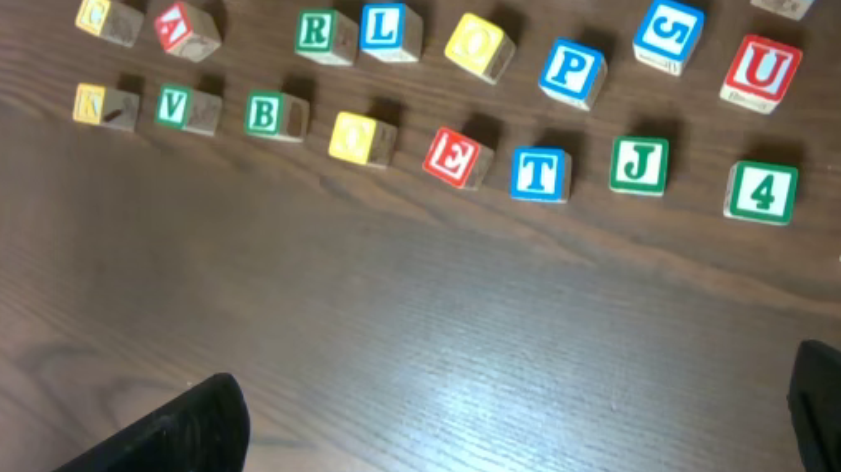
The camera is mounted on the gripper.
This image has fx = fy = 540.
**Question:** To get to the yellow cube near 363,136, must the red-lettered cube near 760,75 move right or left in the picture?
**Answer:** left

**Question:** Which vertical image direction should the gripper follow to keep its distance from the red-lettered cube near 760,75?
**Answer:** down

